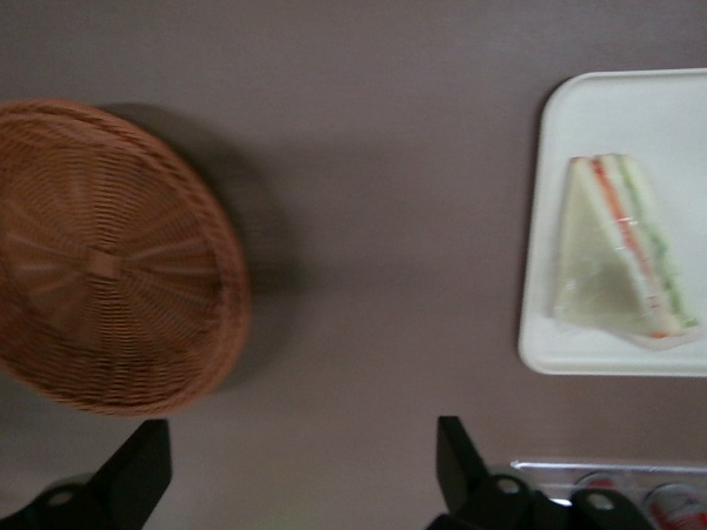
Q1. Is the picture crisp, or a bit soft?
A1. A bit soft and dim.

Q2. If I drew a straight line from the basket seen at (102, 259) to the spot at pixel (271, 529), how long would it be? Answer in cm.
A2. about 38cm

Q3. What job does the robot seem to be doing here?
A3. Possibly moving food items between containers.

Q4. Camera distance of the sandwich seen at (622, 250)? Answer in cm.
A4. about 39cm

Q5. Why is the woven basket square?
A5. It isn't square; it's round.

